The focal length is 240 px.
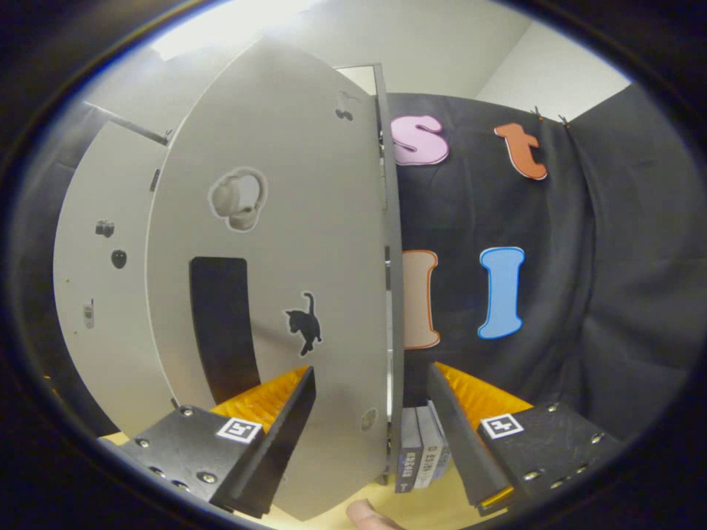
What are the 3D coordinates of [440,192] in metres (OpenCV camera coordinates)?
(0.251, -0.245, 0.630)

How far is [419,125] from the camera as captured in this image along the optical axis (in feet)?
2.10

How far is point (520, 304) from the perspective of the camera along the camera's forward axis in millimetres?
595

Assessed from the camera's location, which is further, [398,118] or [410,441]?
[398,118]

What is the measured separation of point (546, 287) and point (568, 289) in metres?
0.11

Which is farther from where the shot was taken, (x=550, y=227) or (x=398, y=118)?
(x=398, y=118)

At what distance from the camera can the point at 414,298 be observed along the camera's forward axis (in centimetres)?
64.5

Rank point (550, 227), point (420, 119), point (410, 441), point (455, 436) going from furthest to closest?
point (420, 119) → point (550, 227) → point (410, 441) → point (455, 436)

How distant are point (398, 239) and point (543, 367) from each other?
0.83 metres

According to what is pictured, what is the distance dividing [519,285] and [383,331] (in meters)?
0.56

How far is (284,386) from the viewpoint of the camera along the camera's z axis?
0.11 metres

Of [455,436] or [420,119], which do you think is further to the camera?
[420,119]

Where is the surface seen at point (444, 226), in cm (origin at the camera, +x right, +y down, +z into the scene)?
(25.9, -12.7, 63.0)

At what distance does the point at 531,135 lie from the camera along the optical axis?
0.57m

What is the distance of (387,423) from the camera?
29.2 cm

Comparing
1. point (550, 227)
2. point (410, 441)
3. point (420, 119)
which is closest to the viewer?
point (410, 441)

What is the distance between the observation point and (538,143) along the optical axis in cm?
56.1

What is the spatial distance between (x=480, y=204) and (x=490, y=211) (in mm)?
39

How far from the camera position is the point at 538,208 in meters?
0.57

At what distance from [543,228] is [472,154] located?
0.36 meters

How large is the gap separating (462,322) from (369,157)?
581 millimetres

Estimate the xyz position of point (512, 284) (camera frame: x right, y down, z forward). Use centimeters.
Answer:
(48.6, 6.5, 59.9)

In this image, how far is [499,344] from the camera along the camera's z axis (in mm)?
608
